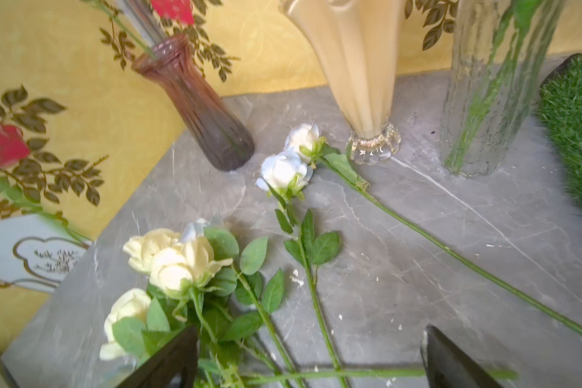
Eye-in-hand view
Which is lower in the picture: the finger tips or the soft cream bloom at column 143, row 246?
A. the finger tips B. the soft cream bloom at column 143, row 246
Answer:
A
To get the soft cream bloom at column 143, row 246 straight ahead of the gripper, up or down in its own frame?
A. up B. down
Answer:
B
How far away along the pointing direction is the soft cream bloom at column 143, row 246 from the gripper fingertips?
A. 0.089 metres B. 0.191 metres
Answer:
B
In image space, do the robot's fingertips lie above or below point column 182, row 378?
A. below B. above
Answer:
B
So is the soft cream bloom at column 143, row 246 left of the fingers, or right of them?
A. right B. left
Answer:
B
